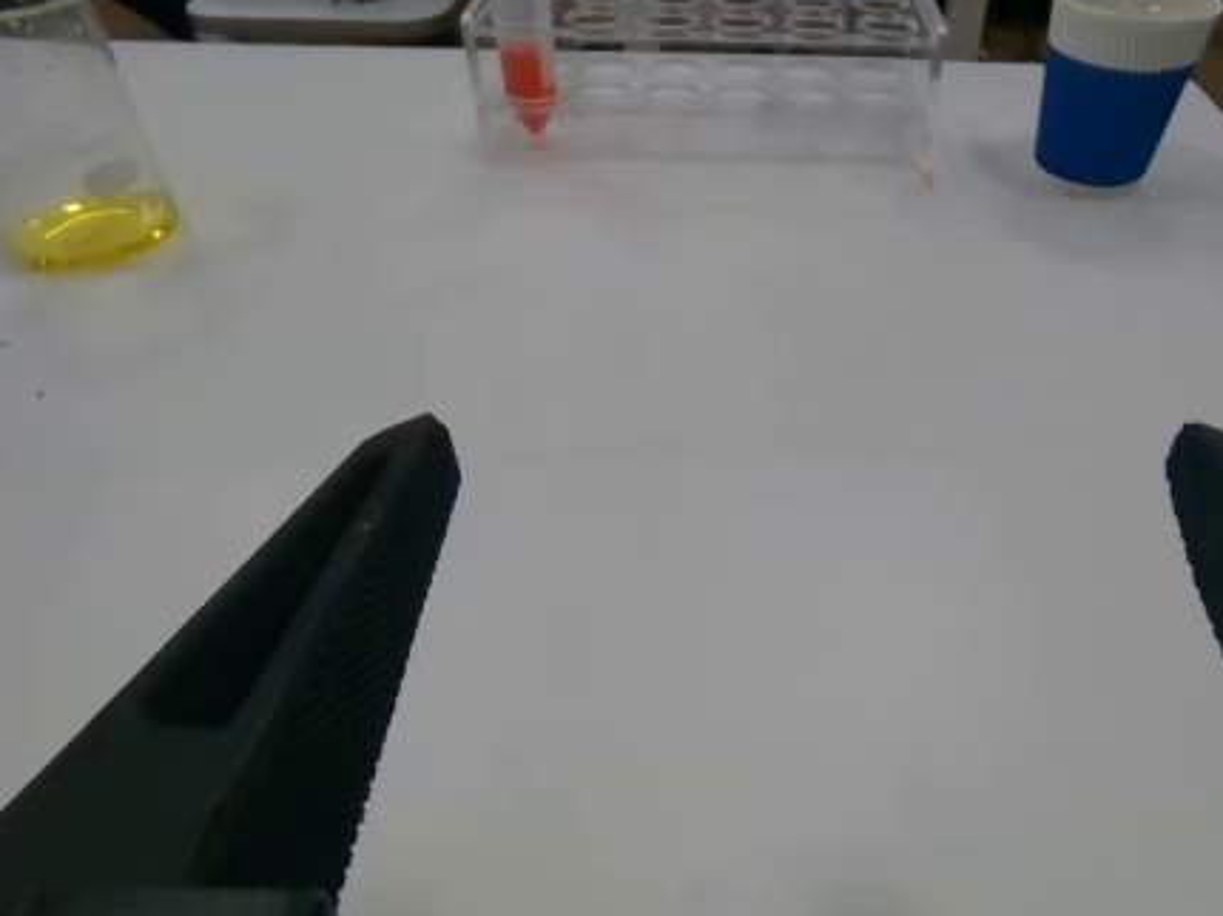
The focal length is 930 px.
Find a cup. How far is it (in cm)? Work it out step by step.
Location: (1133, 21)
Edges: (1044, 71), (1185, 87)
Span in pixels = √((1185 − 1044)² + (87 − 71)²) = 142 px
Physical span ≈ 6.7 cm
Distance from the camera = focal length × physical span ÷ span in pixels = 930 × 6.7 ÷ 142 = 43.9 cm
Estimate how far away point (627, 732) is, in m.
0.25
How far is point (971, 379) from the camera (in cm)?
36.8
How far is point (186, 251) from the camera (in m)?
0.43
